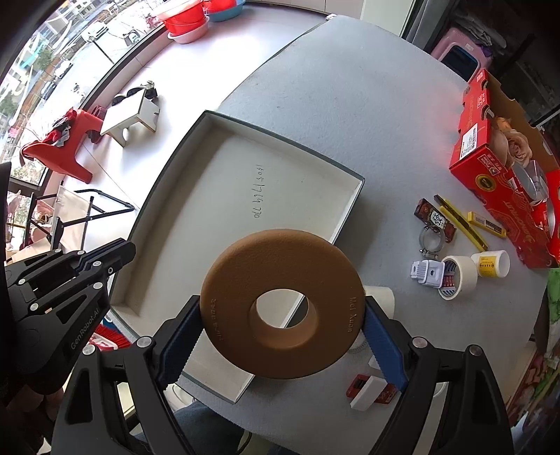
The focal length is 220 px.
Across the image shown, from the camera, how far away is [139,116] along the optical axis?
0.699m

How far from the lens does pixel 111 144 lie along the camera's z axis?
2.816 feet

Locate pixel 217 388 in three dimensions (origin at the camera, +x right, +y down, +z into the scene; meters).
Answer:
(-0.072, 0.168, 0.193)

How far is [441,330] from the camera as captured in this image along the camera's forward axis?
206 millimetres

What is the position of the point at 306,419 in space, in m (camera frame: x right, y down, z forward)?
(0.031, 0.234, 0.206)

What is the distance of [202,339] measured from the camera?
0.725 ft

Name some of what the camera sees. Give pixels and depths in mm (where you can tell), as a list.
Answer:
- table (350, 105): 238 mm
- brown ring (282, 308)

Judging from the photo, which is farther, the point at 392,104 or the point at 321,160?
the point at 392,104

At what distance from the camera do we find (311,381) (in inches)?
8.35

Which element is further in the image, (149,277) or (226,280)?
(149,277)

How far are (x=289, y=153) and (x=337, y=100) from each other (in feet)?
0.377

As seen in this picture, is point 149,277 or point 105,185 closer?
point 149,277

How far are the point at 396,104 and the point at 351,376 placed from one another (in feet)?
1.204

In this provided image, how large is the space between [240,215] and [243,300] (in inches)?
5.84

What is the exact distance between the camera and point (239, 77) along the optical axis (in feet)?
2.704

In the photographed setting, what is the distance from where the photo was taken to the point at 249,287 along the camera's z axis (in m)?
0.090

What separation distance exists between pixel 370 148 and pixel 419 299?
0.626 ft

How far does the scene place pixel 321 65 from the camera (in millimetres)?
247
